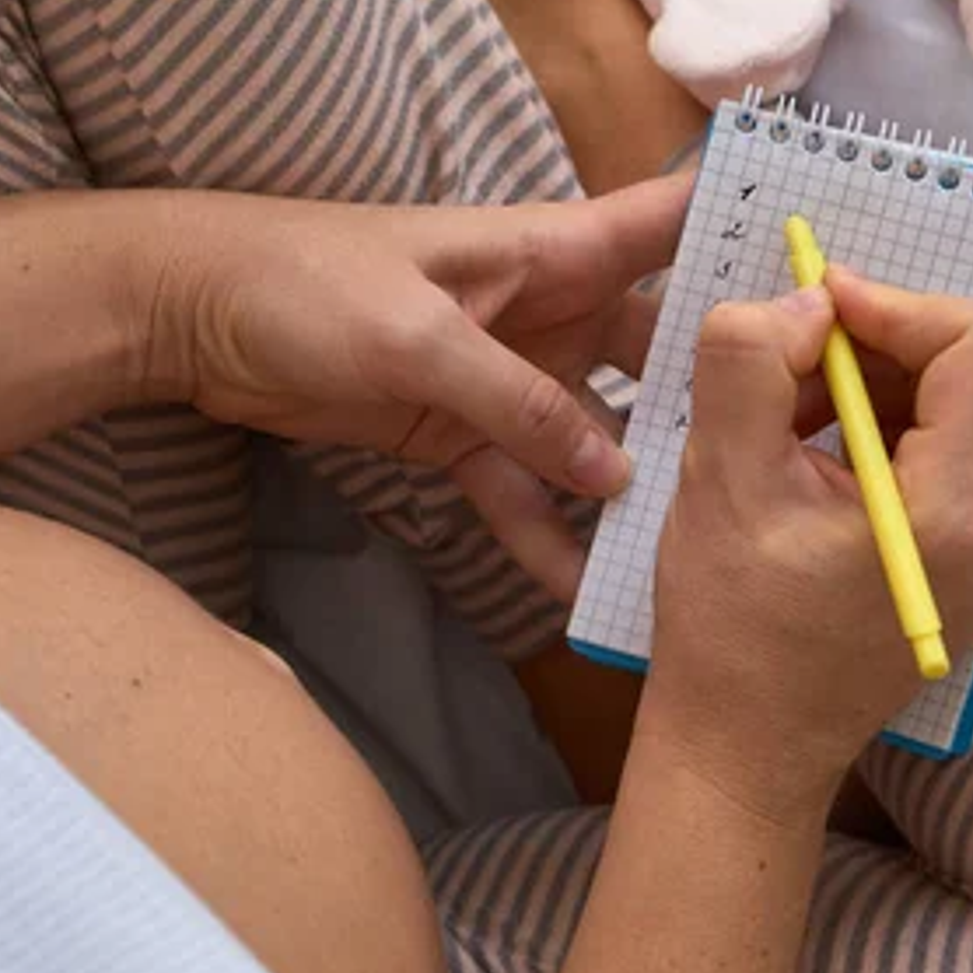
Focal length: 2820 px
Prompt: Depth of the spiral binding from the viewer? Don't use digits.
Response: Seventy-two centimetres

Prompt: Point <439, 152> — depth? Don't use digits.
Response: Eighty-one centimetres

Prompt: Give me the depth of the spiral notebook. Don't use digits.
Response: Seventy-three centimetres

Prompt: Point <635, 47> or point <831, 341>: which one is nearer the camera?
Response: Point <831, 341>

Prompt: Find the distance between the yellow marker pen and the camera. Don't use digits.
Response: Sixty-six centimetres

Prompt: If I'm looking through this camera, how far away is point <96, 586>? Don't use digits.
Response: Sixty-nine centimetres

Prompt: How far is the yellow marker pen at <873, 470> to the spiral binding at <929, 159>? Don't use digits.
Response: Ten centimetres

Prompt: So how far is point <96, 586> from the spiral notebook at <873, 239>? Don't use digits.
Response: Twenty-one centimetres

